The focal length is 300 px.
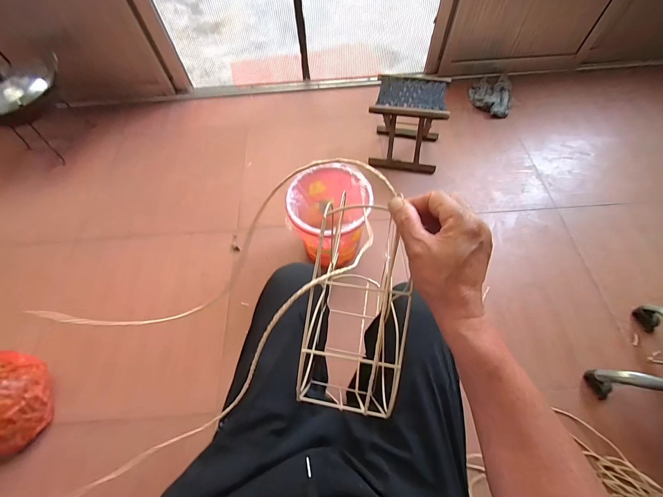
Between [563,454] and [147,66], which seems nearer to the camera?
[563,454]

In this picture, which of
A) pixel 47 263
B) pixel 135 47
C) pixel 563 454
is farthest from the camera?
pixel 135 47

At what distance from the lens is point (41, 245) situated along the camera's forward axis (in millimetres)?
1137

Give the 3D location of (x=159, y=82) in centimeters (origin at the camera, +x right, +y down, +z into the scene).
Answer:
(-81.8, -78.9, 140.0)

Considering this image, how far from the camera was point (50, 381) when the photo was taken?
0.826m

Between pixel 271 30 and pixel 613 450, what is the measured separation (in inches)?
102.76

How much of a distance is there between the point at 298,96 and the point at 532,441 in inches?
59.89

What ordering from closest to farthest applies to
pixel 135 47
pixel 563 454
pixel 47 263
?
pixel 563 454, pixel 47 263, pixel 135 47

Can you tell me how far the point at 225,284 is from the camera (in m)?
1.010

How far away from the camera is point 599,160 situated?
1.141m

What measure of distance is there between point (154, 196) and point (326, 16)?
56.92 inches

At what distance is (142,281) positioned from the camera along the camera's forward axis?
98.6cm

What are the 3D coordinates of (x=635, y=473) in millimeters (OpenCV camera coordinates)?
(675, 500, 655)

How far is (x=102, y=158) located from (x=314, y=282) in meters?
1.462

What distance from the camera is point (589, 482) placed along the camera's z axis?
0.244m

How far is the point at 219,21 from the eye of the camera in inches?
85.31

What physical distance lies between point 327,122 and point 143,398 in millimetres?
1209

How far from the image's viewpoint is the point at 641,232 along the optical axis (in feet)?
3.402

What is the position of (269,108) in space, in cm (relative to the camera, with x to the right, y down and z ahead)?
(-29.5, -66.3, 139.9)

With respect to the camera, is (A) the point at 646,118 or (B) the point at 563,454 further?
(A) the point at 646,118

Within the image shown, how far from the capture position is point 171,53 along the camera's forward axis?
4.397ft

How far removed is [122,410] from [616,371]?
4.369 feet
